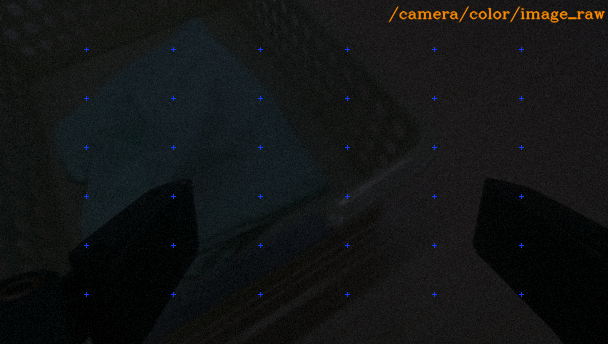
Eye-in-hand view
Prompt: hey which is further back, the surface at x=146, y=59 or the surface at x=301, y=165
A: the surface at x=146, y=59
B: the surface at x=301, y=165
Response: A

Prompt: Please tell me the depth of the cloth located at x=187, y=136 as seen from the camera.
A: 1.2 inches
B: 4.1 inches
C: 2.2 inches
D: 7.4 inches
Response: D

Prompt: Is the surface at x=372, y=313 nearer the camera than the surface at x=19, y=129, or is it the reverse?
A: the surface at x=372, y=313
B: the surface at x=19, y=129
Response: A

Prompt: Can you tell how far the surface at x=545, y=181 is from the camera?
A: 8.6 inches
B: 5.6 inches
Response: A

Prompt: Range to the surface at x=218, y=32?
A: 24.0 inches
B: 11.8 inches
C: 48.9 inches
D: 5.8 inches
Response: B

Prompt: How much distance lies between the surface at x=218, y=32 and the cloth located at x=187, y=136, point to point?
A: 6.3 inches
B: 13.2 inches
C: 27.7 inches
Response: A

